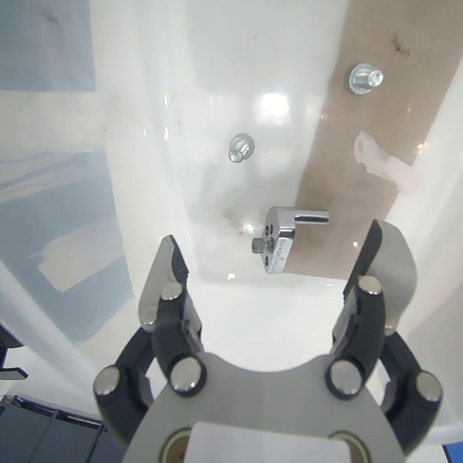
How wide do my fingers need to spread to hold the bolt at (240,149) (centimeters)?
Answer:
From the image, the width of the bolt at (240,149) is estimated at 1.3 centimeters.
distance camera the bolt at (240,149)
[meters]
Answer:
The distance from the camera to the bolt at (240,149) is 0.117 meters.
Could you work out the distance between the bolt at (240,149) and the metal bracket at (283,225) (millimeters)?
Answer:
In the real scene, the bolt at (240,149) and the metal bracket at (283,225) are separated by 48 millimeters, point to point.
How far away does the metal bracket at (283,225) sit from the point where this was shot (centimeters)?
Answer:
In this image, the depth of the metal bracket at (283,225) is roughly 12.6 centimeters.
